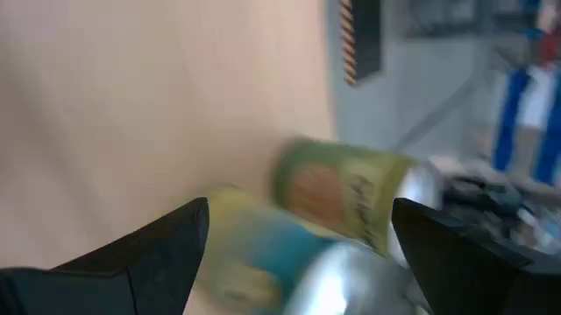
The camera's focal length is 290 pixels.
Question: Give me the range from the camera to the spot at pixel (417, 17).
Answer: Approx. 2.308 m.

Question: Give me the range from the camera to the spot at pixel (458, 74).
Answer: Approx. 3.373 m.

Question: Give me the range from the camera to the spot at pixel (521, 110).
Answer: Approx. 4.094 m.

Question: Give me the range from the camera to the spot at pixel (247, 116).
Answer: Approx. 0.193 m.

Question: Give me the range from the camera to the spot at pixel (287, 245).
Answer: Approx. 0.122 m.

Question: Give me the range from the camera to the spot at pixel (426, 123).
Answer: Approx. 2.982 m.

